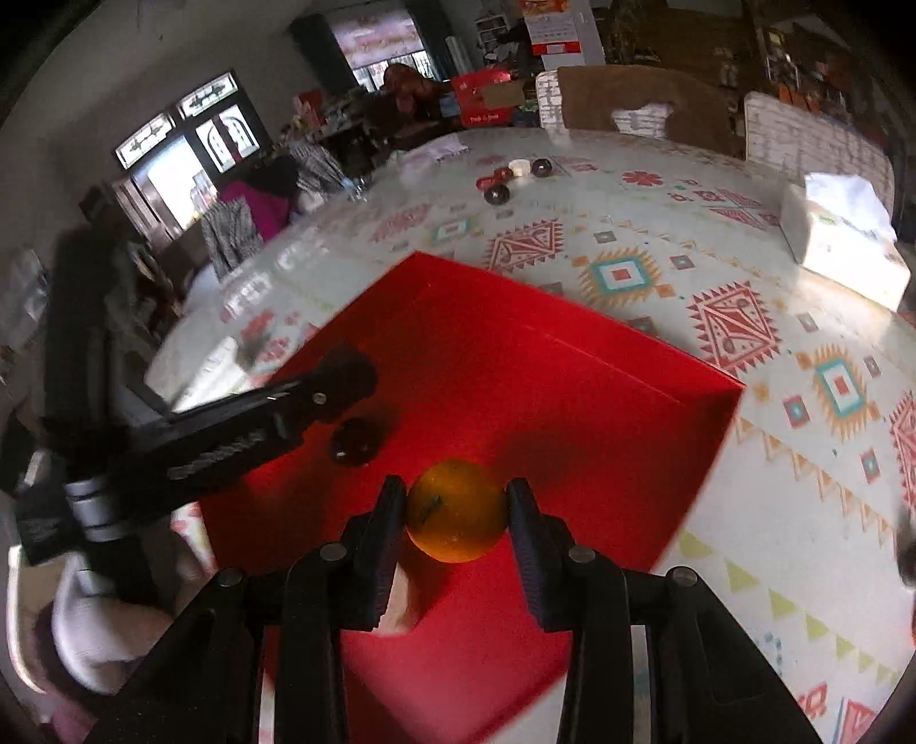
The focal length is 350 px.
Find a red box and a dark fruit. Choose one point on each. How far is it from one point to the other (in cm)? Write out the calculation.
Red box: at (544, 372), depth ≈ 18.8 cm
Dark fruit: at (355, 440), depth ≈ 17.6 cm
Offset in the image plane ≈ 10.7 cm
Depth offset = 18.8 - 17.6 = 1.2 cm
Straight-line distance = sqrt(offset in the image plane^2 + depth offset^2) = sqrt(10.7^2 + 1.2^2) = 10.8 cm
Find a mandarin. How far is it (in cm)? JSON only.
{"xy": [456, 509], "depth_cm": 10.0}
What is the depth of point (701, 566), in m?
0.108
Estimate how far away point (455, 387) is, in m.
0.200
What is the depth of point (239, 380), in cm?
28.5
